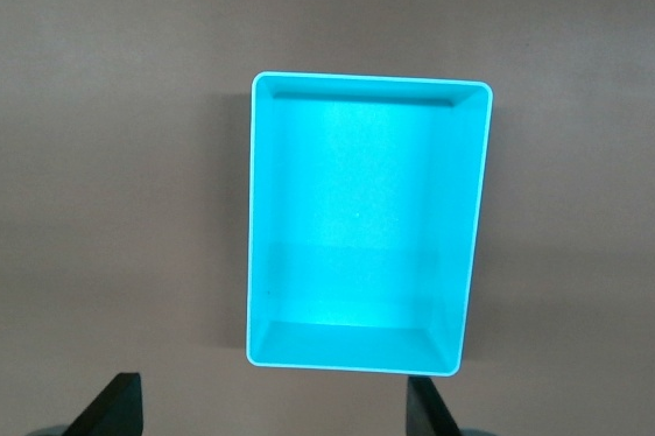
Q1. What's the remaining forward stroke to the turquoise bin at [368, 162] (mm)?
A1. Roughly 399 millimetres.

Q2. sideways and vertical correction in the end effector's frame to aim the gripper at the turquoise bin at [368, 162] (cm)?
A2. 8.9 centimetres to the right, then 8.4 centimetres up.

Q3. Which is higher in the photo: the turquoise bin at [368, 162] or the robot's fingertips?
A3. The turquoise bin at [368, 162].

